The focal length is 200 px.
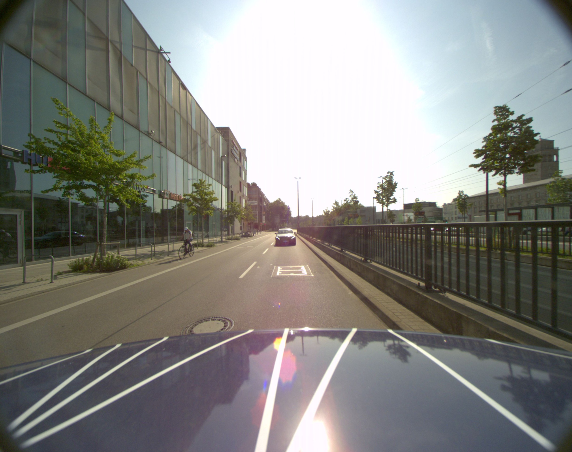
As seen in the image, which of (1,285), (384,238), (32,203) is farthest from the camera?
(32,203)

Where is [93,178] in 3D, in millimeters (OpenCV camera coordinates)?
(-7165, -1840, 7432)

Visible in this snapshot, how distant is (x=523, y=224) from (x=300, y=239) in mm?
22430

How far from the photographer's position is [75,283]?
672cm

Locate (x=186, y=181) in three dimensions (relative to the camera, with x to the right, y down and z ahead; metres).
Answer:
(-11.27, -5.25, 22.42)

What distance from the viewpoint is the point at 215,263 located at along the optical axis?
9.78 meters

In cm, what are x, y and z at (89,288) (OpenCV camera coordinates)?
(-615, 187, 625)

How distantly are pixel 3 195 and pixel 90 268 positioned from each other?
22.7 feet

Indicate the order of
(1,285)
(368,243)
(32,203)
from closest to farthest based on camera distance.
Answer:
1. (368,243)
2. (1,285)
3. (32,203)

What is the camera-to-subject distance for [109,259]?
8.22 m

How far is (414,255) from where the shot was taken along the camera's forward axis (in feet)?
10.7

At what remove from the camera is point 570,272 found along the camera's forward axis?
5.50 meters

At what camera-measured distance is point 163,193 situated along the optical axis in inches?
704

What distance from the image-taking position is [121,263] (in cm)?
851

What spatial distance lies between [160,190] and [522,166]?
2266 cm

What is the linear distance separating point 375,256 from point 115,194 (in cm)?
958

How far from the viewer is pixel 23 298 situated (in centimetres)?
534

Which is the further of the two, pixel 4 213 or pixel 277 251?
pixel 277 251

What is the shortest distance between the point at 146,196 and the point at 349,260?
19771 mm

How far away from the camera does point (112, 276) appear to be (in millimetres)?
7631

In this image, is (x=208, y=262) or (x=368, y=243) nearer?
(x=368, y=243)

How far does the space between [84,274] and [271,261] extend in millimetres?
7410

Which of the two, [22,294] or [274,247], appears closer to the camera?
[22,294]
